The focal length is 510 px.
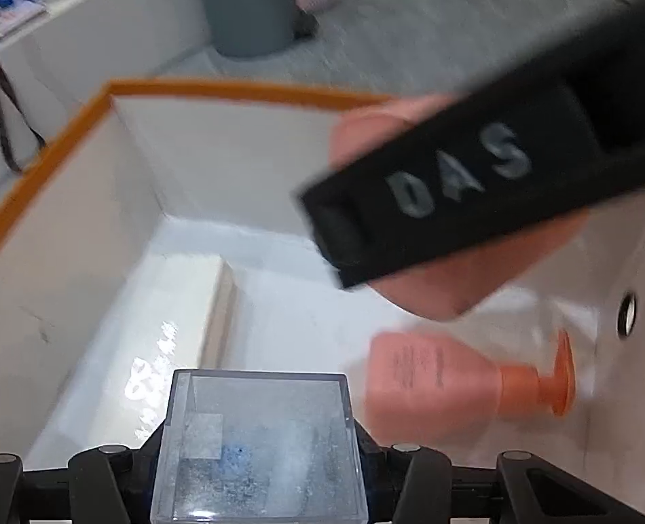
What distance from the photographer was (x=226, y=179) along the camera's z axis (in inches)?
11.19

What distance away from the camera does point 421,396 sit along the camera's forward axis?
0.664ft

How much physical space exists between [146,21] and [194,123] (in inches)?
43.76

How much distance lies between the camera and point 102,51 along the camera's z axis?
110.0 centimetres

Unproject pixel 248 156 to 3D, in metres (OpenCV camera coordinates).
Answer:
(-0.038, -0.057, 0.265)

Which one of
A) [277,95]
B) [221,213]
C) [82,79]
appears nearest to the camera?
[277,95]

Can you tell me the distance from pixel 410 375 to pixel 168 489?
0.134m

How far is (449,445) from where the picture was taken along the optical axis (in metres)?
0.219

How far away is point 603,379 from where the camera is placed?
0.218m

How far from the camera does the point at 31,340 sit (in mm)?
225

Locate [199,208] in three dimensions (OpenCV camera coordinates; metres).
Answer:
(-0.077, -0.034, 0.314)

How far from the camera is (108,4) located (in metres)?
1.041

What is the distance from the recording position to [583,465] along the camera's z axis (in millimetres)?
206

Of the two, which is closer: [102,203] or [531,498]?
[531,498]

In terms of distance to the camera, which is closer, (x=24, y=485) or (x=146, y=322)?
(x=24, y=485)

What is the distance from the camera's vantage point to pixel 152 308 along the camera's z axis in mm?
252

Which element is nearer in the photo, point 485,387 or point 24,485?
point 24,485

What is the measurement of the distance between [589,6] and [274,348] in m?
1.709

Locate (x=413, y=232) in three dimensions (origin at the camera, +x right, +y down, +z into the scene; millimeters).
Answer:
(14, -5, 76)

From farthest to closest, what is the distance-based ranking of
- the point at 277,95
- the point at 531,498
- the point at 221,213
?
the point at 221,213 > the point at 277,95 > the point at 531,498

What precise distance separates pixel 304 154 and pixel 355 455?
0.584 ft

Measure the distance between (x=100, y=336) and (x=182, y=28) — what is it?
1200mm

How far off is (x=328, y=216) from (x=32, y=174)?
194 millimetres
